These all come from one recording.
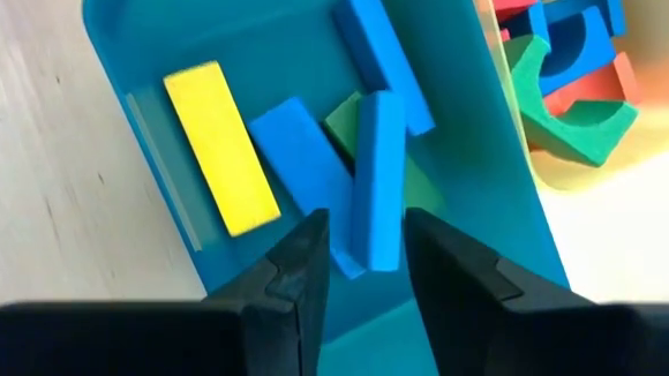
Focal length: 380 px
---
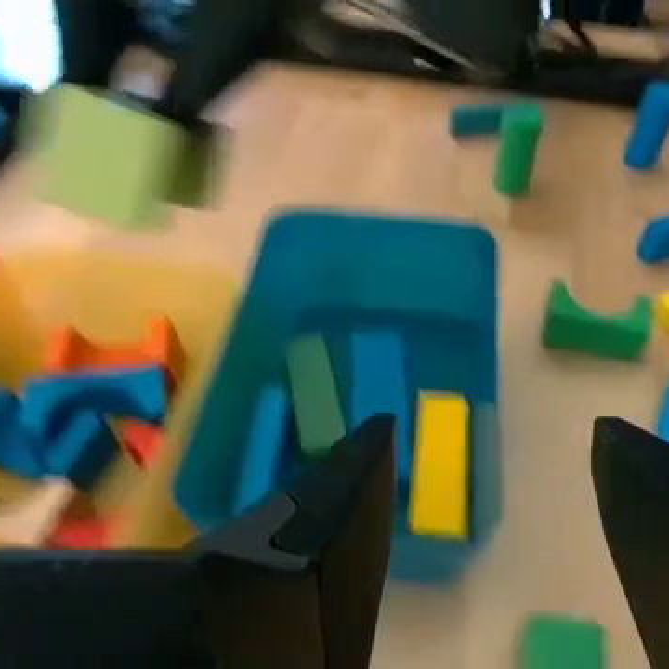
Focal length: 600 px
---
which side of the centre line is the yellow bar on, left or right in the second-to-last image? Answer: left
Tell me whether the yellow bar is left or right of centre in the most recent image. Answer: right
